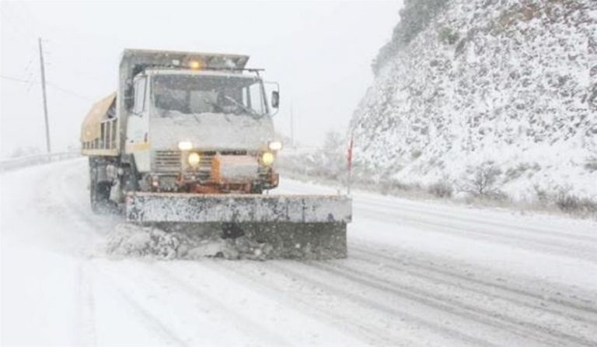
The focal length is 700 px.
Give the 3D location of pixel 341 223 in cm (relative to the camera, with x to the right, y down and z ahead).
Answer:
(51, 60, 840)

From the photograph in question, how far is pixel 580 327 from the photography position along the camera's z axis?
5363 mm

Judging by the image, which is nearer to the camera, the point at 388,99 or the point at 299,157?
the point at 388,99

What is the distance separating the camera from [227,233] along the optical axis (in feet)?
27.7

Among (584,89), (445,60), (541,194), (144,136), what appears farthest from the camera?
(445,60)

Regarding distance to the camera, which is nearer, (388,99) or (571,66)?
(571,66)

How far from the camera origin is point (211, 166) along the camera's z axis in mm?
9000

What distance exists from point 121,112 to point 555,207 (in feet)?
31.7

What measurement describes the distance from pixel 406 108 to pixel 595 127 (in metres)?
11.0

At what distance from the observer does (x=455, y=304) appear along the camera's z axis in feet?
19.7

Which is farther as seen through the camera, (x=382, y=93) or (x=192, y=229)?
(x=382, y=93)

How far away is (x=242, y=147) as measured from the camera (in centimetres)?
932

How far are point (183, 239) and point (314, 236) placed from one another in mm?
1553

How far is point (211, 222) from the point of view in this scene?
7973 mm

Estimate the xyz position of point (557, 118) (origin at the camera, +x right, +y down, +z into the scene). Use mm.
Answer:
(8486, -1794, 23031)

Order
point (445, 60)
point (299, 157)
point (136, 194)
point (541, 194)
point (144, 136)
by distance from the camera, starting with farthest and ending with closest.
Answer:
1. point (299, 157)
2. point (445, 60)
3. point (541, 194)
4. point (144, 136)
5. point (136, 194)

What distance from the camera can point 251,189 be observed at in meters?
9.15

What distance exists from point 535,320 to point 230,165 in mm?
4465

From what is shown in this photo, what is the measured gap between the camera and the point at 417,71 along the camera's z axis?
32375mm

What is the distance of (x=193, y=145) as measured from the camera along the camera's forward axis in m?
9.00

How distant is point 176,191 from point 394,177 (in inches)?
757

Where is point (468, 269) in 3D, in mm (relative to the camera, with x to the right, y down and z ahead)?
(1857, 1049, 7691)

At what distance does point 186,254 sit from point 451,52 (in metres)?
24.9
